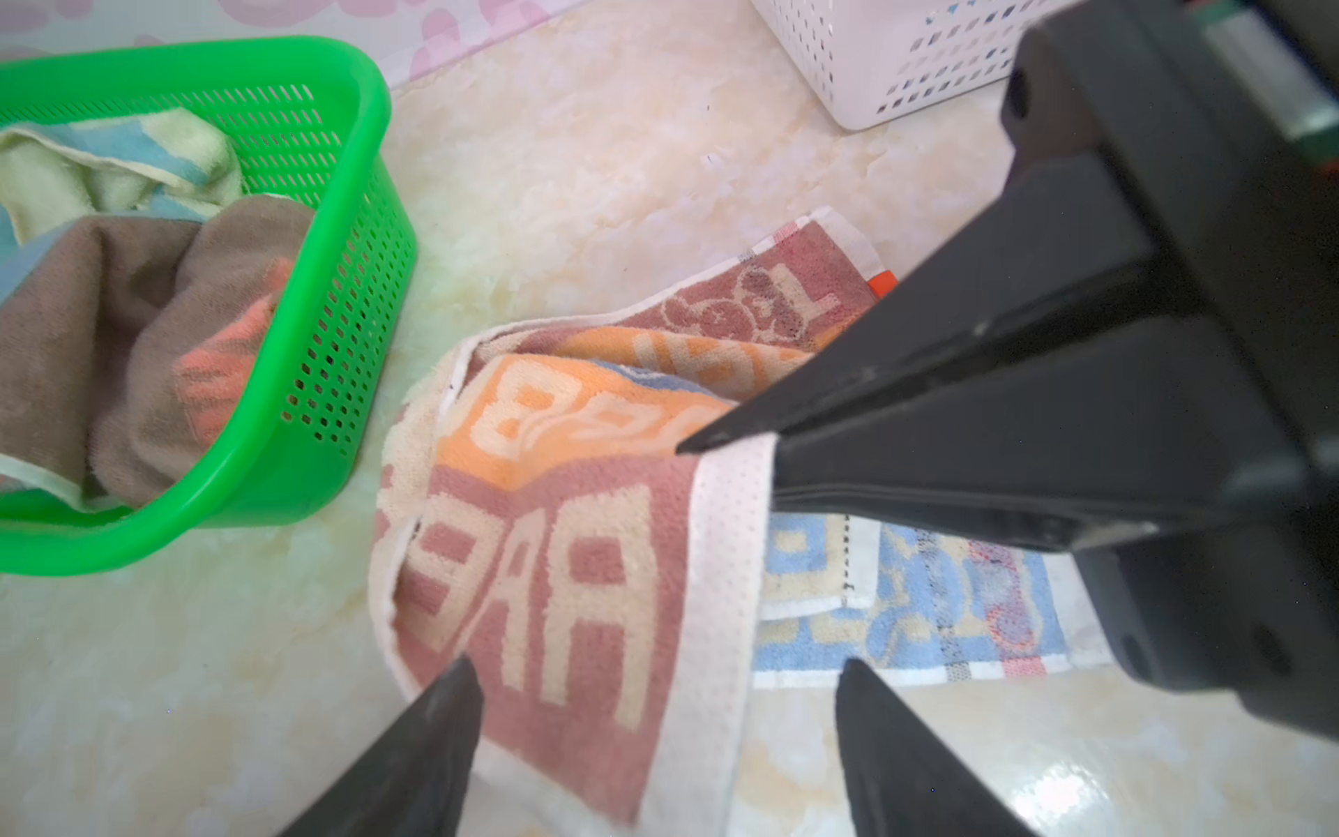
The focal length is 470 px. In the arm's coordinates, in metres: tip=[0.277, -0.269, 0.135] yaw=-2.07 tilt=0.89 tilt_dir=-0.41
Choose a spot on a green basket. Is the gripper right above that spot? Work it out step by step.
Green basket: pixel (295, 97)
Spot straight below the gripper: (649, 687)
Gap right in the picture ≈ -0.207 m
Gap up in the picture ≈ 0.278 m
Picture right, in the arm's axes = (cos(yaw), sin(yaw)) = (cos(-2.07), sin(-2.07)) = (-0.479, -0.878)
Picture up, in the arm's axes = (-sin(yaw), cos(yaw)) = (0.878, -0.479)
Move = gap right · picture right + gap up · picture up = -0.207 · (-0.479, -0.878) + 0.278 · (0.878, -0.479) = (0.343, 0.049) m
New position = tip + move = (0.277, -0.269) + (0.343, 0.049) = (0.620, -0.220) m
Length of the move = √(0.343² + 0.049²) = 0.346 m
Lined up (within 0.02 m)? 0.346 ≥ 0.02, so no
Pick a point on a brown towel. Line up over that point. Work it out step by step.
Brown towel: pixel (137, 318)
Spot straight below the gripper: (649, 687)
Gap right in the picture ≈ -0.253 m
Gap up in the picture ≈ 0.144 m
Picture right, in the arm's axes = (cos(yaw), sin(yaw)) = (cos(-2.07), sin(-2.07)) = (-0.479, -0.878)
Picture up, in the arm's axes = (-sin(yaw), cos(yaw)) = (0.878, -0.479)
Move = gap right · picture right + gap up · picture up = -0.253 · (-0.479, -0.878) + 0.144 · (0.878, -0.479) = (0.248, 0.153) m
New position = tip + move = (0.277, -0.269) + (0.248, 0.153) = (0.525, -0.116) m
Length of the move = √(0.248² + 0.153²) = 0.291 m
Lined up before moving (within 0.02 m)? 0.291 ≥ 0.02, so no
